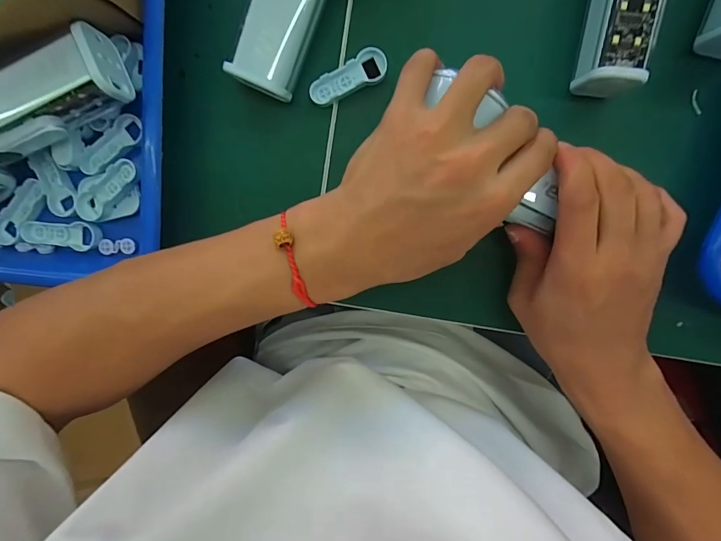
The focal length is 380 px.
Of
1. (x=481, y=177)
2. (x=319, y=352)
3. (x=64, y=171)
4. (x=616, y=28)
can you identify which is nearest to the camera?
(x=481, y=177)

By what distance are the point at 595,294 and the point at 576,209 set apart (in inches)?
1.76

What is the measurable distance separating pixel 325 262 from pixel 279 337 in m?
0.20

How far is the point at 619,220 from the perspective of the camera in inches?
7.71

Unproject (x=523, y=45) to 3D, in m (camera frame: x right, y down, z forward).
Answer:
(0.116, -0.159, 0.272)

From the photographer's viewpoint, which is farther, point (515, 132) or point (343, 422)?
point (343, 422)

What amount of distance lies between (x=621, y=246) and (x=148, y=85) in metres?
0.27

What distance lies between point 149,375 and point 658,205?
27.8 centimetres

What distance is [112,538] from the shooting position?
5.12 inches

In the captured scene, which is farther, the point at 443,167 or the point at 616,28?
the point at 616,28

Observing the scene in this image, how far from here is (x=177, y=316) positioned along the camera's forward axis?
18.1cm

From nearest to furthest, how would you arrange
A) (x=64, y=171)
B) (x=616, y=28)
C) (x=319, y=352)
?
(x=616, y=28) → (x=64, y=171) → (x=319, y=352)

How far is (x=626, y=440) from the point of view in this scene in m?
0.22

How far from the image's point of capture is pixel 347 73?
0.783ft

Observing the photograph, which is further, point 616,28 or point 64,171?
point 64,171

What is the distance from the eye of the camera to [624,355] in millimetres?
211

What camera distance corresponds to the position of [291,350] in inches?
13.33

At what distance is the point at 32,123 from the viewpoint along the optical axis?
8.35 inches

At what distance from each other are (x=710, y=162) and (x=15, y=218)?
0.44 metres

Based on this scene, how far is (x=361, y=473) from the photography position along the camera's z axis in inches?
7.26

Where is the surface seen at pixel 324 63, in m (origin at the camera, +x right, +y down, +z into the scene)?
(-0.023, -0.130, 0.241)

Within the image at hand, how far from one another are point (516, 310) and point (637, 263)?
6.7 cm

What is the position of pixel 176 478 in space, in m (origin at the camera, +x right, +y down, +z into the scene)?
(-0.077, 0.087, 0.161)
